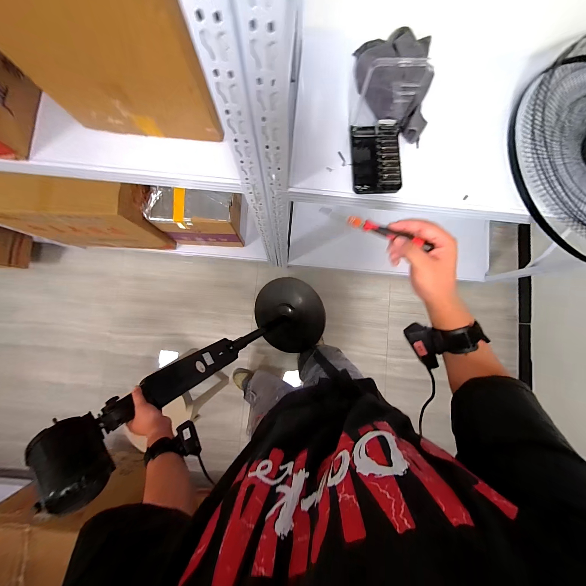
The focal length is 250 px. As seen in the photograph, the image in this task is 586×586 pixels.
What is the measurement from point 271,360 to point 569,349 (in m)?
1.44

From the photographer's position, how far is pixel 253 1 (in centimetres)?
23.4

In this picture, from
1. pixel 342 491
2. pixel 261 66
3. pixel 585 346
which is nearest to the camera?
pixel 342 491

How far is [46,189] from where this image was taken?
0.85 metres

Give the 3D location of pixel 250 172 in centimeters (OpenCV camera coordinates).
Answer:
(-8.9, -25.6, 52.5)

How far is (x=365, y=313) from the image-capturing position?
4.707 feet

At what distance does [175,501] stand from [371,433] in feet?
1.30

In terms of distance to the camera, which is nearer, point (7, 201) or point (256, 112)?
point (256, 112)

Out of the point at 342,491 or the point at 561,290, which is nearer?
the point at 342,491

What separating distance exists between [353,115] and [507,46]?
36.8 centimetres

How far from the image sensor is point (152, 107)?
1.772 ft

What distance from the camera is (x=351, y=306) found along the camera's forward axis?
1.45m

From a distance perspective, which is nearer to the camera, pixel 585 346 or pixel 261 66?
pixel 261 66

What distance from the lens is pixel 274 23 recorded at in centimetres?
25.0

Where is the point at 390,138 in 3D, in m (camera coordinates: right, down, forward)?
(0.225, -0.356, 0.567)

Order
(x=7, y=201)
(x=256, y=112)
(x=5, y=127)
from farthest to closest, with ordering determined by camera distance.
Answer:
(x=7, y=201), (x=5, y=127), (x=256, y=112)

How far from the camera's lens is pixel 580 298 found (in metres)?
1.10

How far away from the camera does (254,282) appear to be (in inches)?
55.40

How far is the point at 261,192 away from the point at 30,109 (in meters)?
0.53

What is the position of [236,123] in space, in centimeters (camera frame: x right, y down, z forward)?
(-9.0, -27.0, 39.3)

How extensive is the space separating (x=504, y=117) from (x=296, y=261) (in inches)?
37.31

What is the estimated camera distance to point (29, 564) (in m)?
0.80

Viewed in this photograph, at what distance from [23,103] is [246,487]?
0.86 meters
